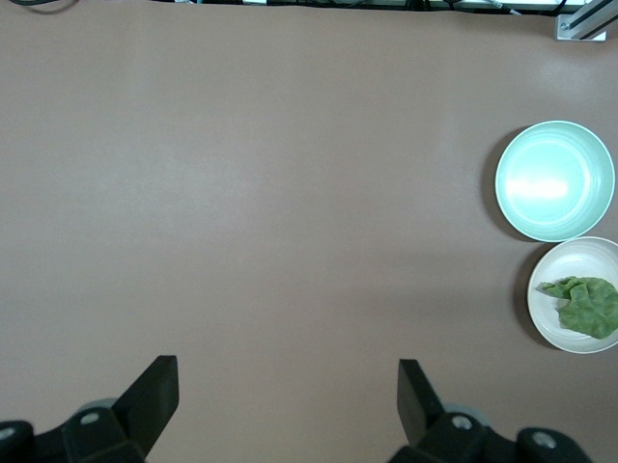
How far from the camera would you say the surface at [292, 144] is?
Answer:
Around 62 centimetres
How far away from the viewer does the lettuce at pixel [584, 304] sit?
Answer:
Around 63 centimetres
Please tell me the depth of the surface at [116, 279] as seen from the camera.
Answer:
Around 63 centimetres
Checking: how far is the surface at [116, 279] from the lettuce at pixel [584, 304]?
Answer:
Around 79 centimetres
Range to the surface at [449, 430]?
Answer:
Around 10 centimetres
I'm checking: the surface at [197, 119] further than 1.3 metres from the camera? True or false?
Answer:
False
